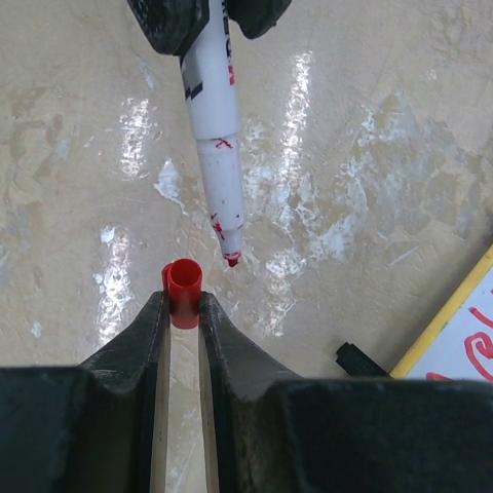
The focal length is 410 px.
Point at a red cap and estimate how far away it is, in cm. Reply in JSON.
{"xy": [182, 274], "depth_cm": 14.0}
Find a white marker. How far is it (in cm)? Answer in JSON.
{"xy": [206, 69], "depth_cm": 7.1}
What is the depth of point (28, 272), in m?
0.241
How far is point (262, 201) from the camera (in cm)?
23.4
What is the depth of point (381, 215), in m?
0.229
